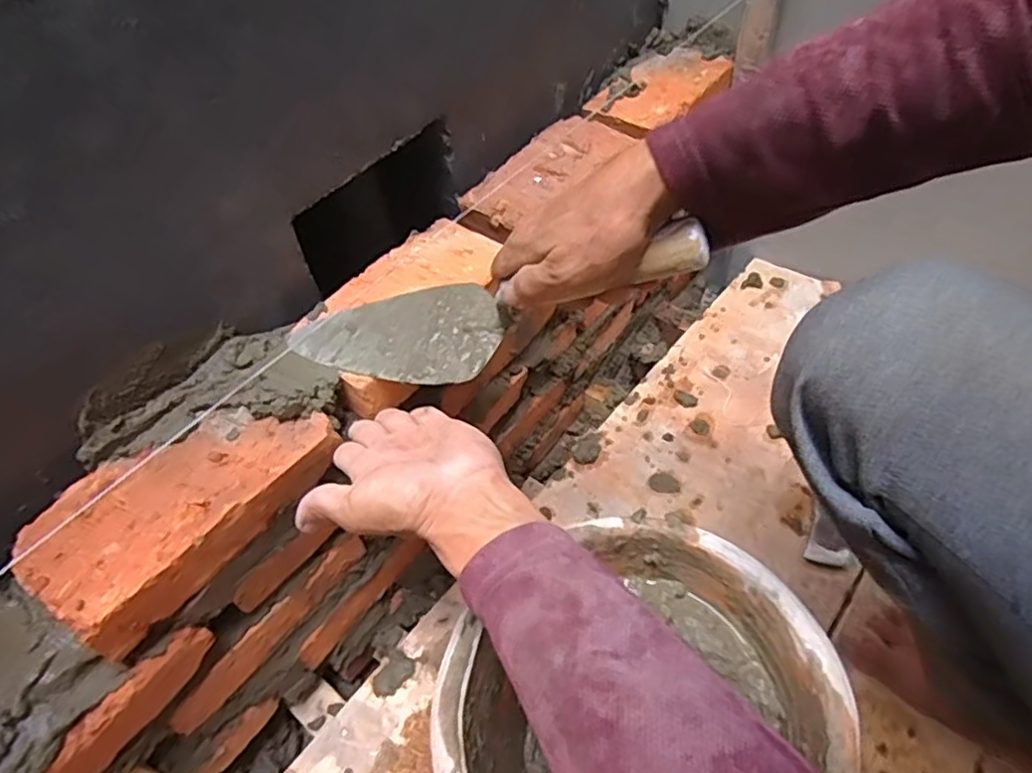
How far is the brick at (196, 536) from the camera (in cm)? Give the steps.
Endpoints: (80, 640), (328, 416)
Real span ≈ 22.2 cm
Span in the image = √((328 - 80)² + (640 - 416)²) = 334 px
Focal length ≈ 650 px
Distance from the camera = focal length · real span / span in the image = 650 · 22.2 / 334 = 43.2 cm
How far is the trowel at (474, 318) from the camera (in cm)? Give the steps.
Endpoints: (294, 353), (707, 243)
Real span ≈ 29.9 cm
Span in the image = √((707 - 294)² + (353 - 243)²) = 427 px
Distance from the camera = focal length · real span / span in the image = 650 · 29.9 / 427 = 45.5 cm
